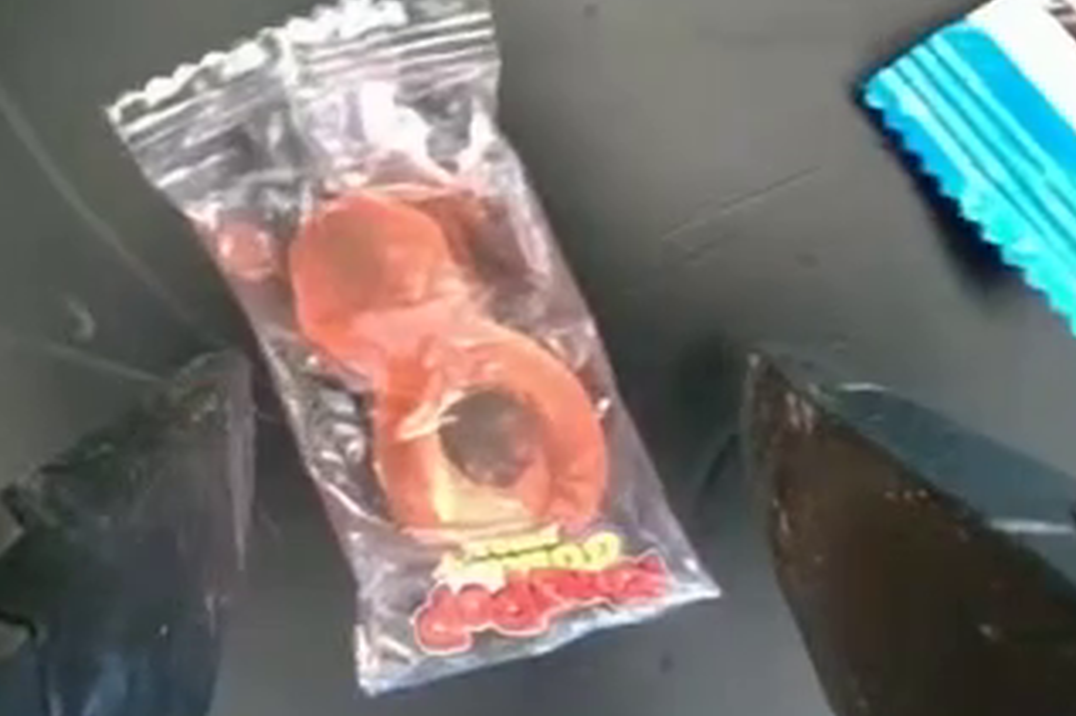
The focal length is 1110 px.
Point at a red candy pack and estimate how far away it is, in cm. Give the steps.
Pixel: (330, 157)
Edge pixels: (285, 26), (530, 652)
Apparent span = √((530 − 285)² + (652 − 26)²) = 672 px
Physical span ≈ 7.2 cm
Distance = focal length × physical span ÷ apparent span = 1110 × 7.2 ÷ 672 = 11.9 cm
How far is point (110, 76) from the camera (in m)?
0.123
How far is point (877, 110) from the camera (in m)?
0.118
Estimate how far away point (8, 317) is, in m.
0.124
